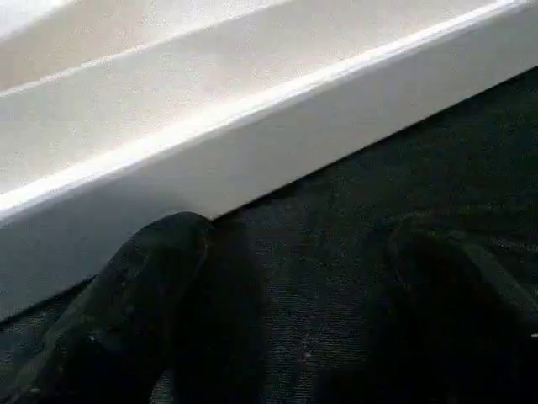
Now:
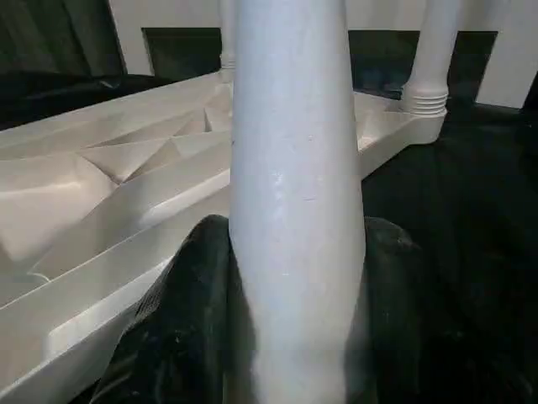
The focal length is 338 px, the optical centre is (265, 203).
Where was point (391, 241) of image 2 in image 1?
on the gripper
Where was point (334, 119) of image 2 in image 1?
out of view
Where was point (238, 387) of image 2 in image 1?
out of view
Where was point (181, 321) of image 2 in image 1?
on the gripper
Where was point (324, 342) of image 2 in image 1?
out of view
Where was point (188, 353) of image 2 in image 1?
on the gripper
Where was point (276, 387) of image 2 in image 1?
out of view
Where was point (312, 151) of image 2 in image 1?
out of view
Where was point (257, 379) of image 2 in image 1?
out of view
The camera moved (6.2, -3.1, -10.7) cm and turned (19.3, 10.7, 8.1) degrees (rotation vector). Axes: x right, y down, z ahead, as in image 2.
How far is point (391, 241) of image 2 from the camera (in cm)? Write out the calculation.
Match in image 1: it moves with the camera, so can't triangulate
Depth ~ 8.7 cm
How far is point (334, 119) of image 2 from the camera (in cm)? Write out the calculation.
Match in image 1: out of view, so can't triangulate
Depth ~ 9.4 cm
